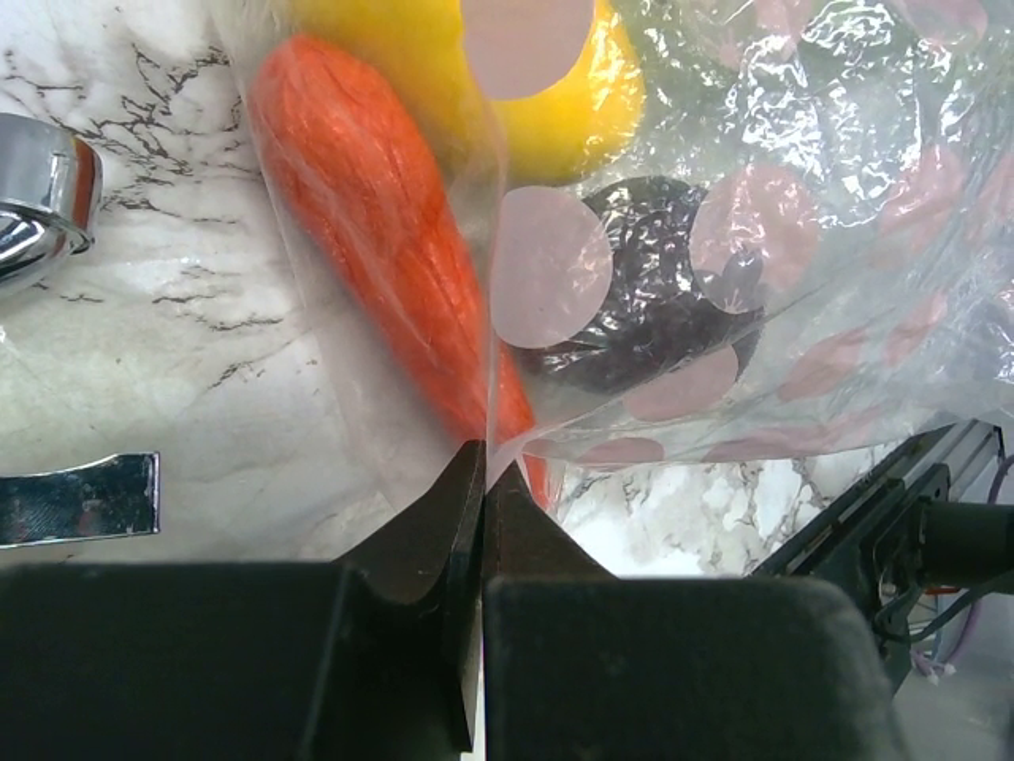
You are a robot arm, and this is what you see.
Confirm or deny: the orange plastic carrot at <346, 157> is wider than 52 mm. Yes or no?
No.
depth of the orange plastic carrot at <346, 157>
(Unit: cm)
Roughly 14 cm.
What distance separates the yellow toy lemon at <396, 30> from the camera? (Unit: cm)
Roughly 14 cm.
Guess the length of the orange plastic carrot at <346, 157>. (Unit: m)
Roughly 0.09 m.
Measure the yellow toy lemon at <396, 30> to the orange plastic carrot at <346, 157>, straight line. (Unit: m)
Roughly 0.03 m.
